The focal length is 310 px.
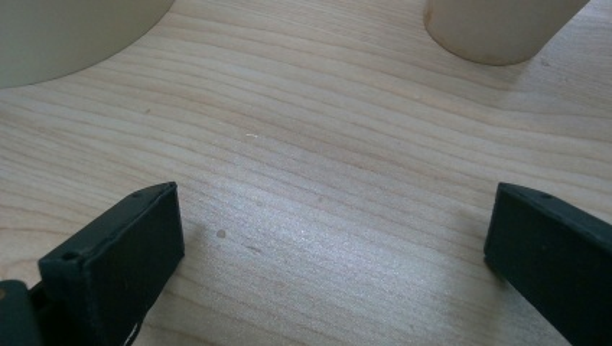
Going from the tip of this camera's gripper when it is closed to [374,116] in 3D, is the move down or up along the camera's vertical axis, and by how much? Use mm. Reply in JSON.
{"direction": "up", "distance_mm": 29}

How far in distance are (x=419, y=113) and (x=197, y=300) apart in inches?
4.03

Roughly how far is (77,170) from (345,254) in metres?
0.10

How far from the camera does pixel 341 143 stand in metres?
0.12

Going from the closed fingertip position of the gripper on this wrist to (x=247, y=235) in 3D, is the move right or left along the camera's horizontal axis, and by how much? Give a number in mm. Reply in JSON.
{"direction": "left", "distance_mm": 27}

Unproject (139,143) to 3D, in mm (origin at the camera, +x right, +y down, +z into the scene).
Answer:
(-62, -11, 116)

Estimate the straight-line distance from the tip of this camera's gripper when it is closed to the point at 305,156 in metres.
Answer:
0.01

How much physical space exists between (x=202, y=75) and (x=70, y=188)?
0.06 m

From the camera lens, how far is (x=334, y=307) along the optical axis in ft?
0.30

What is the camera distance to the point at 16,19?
4.24 inches

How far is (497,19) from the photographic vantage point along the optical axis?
113 mm

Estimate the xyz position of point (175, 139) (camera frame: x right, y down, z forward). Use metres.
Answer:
(-0.048, -0.013, 0.117)

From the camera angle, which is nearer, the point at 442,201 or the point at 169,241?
the point at 169,241

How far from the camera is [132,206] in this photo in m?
0.07

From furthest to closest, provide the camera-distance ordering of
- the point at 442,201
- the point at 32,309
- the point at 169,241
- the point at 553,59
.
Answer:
the point at 553,59 → the point at 442,201 → the point at 169,241 → the point at 32,309

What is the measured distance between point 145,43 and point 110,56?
0.051 ft

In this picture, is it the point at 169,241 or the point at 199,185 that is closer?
the point at 169,241

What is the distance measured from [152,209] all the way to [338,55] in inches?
3.96

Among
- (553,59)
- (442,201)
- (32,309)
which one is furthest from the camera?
(553,59)

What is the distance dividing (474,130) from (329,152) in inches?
2.20

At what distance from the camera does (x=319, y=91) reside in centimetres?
12.7

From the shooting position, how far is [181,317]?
0.300ft

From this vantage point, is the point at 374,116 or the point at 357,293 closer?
the point at 357,293

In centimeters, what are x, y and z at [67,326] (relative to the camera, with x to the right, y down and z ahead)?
(-4.0, 2.6, 5.3)

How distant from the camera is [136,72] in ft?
0.43

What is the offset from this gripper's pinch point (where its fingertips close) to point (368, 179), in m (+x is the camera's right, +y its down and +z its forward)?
(0.013, -0.004, -0.003)

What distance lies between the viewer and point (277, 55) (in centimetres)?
13.5
